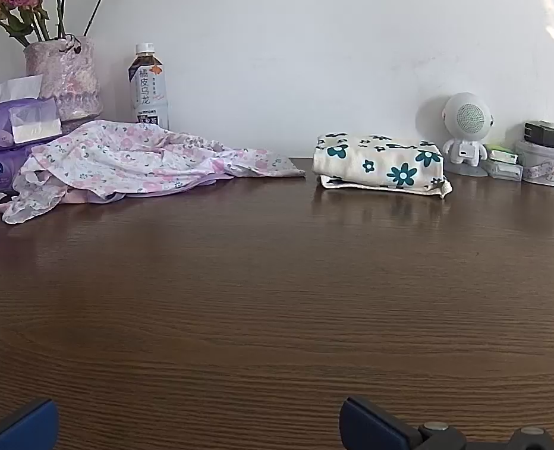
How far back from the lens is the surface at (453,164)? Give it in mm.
703 mm

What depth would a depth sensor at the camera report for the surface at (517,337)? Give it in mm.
238 mm

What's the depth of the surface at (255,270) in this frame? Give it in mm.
321 mm

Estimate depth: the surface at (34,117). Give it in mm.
568 mm

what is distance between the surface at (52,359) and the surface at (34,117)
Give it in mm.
485 mm

